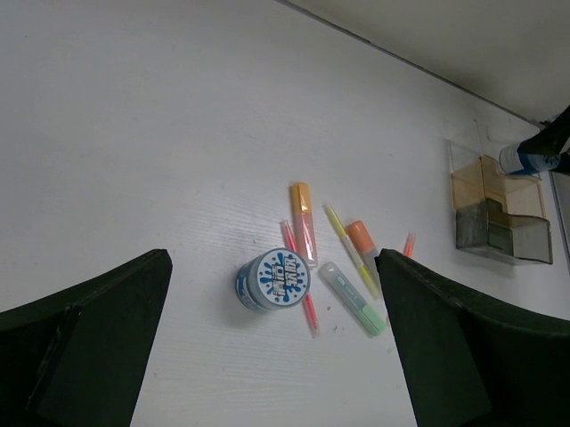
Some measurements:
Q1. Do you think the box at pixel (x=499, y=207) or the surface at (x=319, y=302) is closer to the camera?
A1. surface at (x=319, y=302)

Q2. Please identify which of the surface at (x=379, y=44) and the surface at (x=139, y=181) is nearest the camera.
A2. surface at (x=139, y=181)

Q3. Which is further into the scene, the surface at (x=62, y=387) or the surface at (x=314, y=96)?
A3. surface at (x=314, y=96)

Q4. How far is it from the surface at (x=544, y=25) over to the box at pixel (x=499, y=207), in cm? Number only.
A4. 33.4

